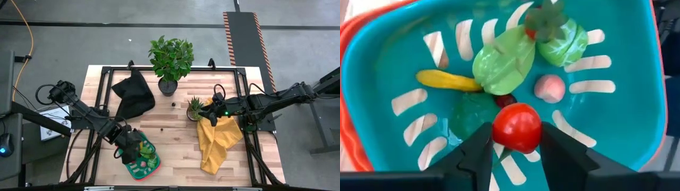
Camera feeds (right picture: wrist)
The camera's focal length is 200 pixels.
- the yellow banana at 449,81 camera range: 19.3 centimetres
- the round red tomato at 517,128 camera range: 9.5 centimetres
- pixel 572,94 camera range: 24.7 centimetres
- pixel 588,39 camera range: 20.7 centimetres
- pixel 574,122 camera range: 23.9 centimetres
